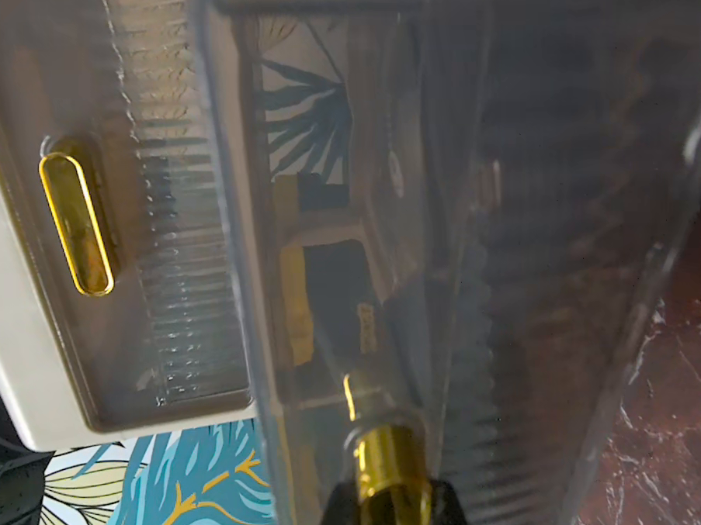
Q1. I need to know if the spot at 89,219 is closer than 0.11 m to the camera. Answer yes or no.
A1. No.

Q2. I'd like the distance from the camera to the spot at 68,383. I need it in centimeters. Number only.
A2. 20.9

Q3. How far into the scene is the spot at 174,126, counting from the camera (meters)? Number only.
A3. 0.164

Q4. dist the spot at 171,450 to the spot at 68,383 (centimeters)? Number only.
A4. 64.0

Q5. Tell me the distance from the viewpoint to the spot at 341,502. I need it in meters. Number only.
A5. 0.090

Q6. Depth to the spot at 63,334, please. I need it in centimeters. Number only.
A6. 19.9

